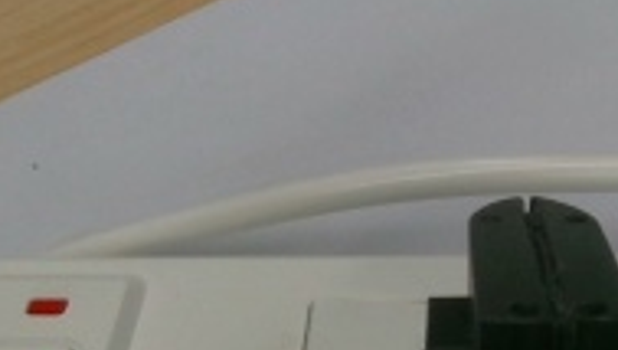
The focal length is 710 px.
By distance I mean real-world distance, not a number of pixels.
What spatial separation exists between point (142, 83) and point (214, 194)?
44 millimetres

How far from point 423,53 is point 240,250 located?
0.224 feet

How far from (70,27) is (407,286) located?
176 mm

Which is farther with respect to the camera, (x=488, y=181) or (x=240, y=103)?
(x=240, y=103)

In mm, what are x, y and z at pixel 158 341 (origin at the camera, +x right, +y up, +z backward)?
(-24, -27, -120)

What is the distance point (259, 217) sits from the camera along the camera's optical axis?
14.2 cm

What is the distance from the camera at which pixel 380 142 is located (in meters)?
0.168

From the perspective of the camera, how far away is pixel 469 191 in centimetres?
12.8

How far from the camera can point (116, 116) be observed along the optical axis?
0.190 m

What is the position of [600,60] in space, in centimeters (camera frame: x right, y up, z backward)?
(7.2, 2.9, -16.9)

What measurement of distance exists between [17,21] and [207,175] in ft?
0.393

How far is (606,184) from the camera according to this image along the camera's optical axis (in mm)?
121

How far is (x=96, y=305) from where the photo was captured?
4.87 inches

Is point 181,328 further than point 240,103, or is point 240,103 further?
point 240,103

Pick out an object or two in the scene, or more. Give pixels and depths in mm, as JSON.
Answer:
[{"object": "small red indicator", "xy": [47, 312], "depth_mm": 124}]

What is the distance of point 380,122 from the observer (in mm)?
171

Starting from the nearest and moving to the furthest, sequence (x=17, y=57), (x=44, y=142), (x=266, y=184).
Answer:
(x=266, y=184)
(x=44, y=142)
(x=17, y=57)

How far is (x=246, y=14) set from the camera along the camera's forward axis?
0.204 meters
